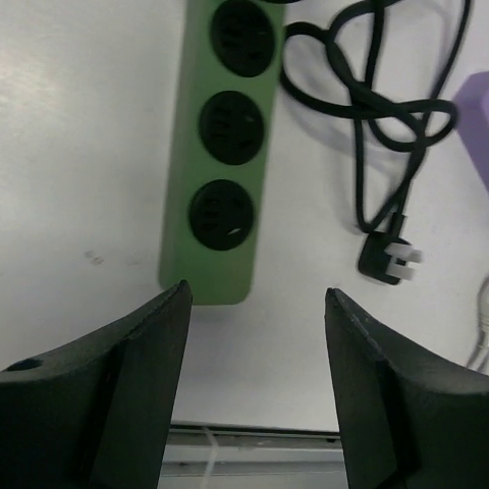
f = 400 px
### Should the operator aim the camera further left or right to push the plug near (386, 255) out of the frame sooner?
Left

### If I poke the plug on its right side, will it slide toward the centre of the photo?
Yes

